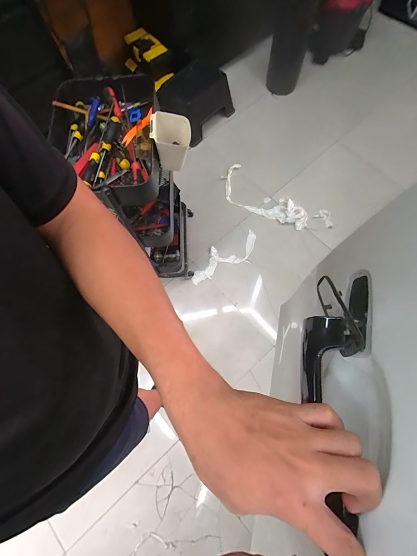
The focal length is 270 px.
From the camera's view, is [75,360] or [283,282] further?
[283,282]

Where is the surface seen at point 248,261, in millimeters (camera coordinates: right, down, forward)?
(224, -94, 1488)

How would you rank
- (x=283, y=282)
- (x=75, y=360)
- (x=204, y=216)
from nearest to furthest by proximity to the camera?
(x=75, y=360) → (x=283, y=282) → (x=204, y=216)

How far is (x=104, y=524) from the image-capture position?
1097mm

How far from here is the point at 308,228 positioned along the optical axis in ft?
4.971

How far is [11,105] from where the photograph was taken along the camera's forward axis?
219mm

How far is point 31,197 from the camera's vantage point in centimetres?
22.8

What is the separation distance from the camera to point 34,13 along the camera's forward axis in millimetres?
1103

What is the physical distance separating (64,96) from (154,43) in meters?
1.257

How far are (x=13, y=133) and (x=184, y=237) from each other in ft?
4.118

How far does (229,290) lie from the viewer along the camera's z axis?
1.447 meters

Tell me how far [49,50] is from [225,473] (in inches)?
67.16

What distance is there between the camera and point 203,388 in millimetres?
230

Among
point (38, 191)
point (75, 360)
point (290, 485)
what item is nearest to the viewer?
point (290, 485)

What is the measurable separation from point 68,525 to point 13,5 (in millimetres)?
2098

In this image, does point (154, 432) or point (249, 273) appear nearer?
point (154, 432)

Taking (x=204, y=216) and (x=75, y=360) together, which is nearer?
(x=75, y=360)

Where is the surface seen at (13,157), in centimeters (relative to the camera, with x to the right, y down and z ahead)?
(-15.4, -9.5, 21.2)

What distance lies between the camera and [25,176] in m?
0.223

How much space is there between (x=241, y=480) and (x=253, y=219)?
1485mm

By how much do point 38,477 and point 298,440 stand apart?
251 millimetres

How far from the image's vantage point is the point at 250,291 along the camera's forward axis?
1.427 m

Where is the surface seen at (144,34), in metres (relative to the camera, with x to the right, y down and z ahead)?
(-0.418, -1.602, 1.768)
